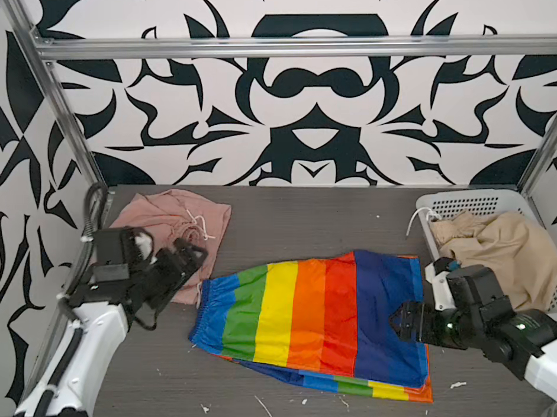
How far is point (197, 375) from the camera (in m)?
0.92
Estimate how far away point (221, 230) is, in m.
1.13
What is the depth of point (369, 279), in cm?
99.2
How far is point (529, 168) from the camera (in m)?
1.23
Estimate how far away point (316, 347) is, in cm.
90.5
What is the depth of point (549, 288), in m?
0.95
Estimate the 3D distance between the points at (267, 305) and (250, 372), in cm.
14.0
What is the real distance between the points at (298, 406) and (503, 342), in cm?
44.3
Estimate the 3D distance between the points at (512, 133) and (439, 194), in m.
0.28
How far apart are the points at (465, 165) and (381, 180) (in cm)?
23.2
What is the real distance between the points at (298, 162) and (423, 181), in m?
0.36
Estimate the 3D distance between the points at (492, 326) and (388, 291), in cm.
40.2
